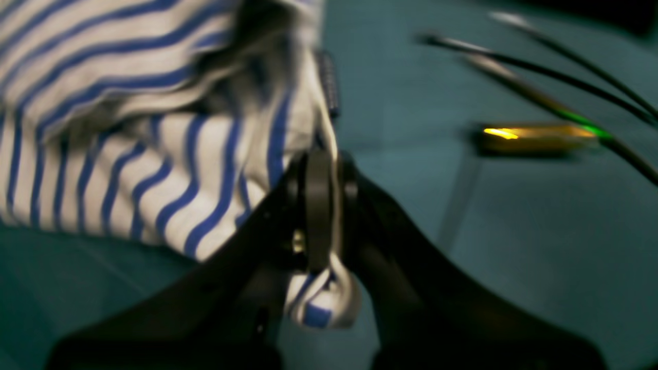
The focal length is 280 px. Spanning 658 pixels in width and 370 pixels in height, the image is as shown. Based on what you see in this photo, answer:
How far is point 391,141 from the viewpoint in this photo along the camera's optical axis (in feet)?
0.490

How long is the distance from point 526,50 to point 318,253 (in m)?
0.144

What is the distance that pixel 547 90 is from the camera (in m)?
0.142

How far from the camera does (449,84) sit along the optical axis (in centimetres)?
14.4

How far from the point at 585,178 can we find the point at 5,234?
33.5 centimetres

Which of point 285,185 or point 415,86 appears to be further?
point 415,86

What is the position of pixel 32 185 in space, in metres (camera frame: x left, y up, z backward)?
(0.151, 0.000, -0.140)

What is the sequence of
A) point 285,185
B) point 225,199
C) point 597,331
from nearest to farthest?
point 285,185 → point 225,199 → point 597,331

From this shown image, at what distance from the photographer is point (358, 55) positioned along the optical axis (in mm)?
143

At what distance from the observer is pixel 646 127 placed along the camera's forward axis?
14.4cm

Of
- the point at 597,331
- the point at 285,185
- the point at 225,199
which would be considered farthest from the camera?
the point at 597,331

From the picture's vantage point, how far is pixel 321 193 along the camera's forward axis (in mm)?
91

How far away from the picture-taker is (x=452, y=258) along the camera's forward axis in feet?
0.518

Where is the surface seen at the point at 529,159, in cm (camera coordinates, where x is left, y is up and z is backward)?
(-10.6, 1.4, -14.8)

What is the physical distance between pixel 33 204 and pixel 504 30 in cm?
25.4

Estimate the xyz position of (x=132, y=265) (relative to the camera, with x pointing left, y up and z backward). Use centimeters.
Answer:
(11.2, -4.6, -16.0)

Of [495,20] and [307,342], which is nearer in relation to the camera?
[495,20]

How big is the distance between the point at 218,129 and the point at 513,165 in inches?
5.90

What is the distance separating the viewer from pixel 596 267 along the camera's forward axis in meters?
0.156

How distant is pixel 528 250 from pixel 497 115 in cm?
7.7

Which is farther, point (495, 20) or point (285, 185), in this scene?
point (495, 20)

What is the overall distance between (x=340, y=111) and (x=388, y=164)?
1.50 inches

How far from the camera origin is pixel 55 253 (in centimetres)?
16.7
